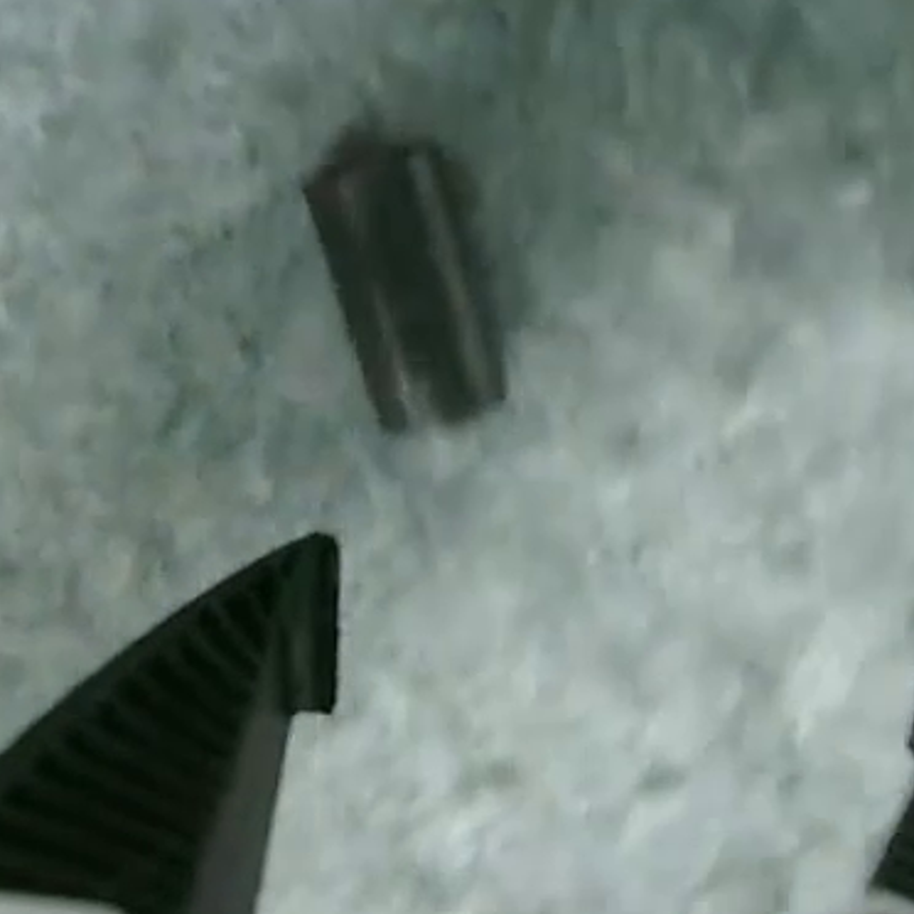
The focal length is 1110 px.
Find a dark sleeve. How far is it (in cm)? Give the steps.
Pixel: (409, 281)
Edge pixels: (367, 128), (458, 421)
Size in pixels = sqrt((458 - 367)**2 + (421 - 128)**2) = 307 px
Real size ~ 4.1 cm
Distance from the camera = focal length * real size / size in pixels = 1110 * 4.1 / 307 = 14.8 cm
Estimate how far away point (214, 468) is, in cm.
15.8
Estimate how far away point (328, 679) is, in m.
0.12
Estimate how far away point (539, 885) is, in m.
0.18
